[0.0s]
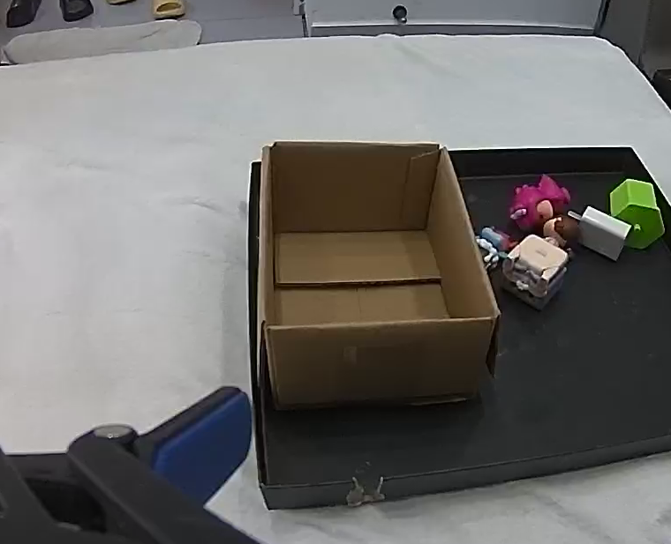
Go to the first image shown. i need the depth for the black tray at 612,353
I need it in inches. about 19.8 inches
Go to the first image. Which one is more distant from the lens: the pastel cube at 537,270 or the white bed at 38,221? the white bed
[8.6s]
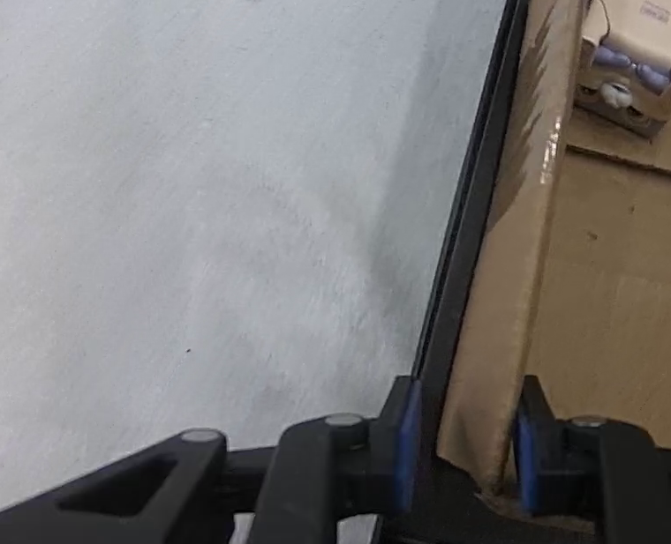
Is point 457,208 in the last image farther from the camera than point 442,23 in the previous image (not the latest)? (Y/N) N
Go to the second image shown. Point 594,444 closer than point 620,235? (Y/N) Y
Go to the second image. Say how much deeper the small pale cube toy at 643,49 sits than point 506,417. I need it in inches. about 2.6 inches
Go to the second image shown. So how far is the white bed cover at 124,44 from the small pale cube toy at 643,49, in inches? about 8.3 inches
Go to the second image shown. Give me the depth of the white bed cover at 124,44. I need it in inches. about 10.5 inches
